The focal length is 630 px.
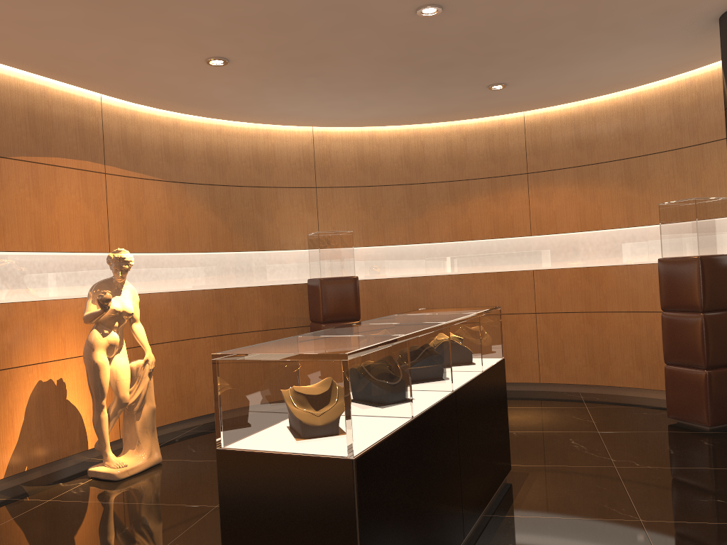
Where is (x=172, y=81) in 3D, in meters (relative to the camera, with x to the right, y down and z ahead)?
(-1.68, -1.69, 5.56)

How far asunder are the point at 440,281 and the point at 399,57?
322 centimetres

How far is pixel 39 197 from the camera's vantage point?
17.2ft

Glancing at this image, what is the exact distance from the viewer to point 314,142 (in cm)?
762

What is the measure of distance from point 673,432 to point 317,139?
194 inches

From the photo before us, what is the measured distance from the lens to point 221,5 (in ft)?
13.5

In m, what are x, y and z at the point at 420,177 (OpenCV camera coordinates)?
(0.71, -1.18, 7.81)

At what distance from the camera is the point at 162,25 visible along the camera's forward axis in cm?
437

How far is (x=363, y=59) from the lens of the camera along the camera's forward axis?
528 cm

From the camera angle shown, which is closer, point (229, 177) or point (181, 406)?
point (181, 406)

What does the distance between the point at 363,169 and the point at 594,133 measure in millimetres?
2704

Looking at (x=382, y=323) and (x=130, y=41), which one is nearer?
(x=382, y=323)

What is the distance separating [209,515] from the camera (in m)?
4.09

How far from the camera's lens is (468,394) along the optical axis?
11.8ft

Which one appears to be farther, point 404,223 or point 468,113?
point 404,223

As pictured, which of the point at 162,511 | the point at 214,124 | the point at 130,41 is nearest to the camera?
the point at 162,511

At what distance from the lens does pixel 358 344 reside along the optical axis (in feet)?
8.24

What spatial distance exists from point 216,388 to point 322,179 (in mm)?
5407

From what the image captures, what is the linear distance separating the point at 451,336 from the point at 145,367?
9.89ft

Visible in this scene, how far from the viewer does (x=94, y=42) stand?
4.60 metres

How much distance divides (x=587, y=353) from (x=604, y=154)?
7.38 ft

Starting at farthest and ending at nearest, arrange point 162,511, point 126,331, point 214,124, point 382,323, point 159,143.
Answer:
point 214,124 → point 159,143 → point 126,331 → point 162,511 → point 382,323

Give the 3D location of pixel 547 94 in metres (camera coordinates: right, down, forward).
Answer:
(1.96, -1.90, 6.71)
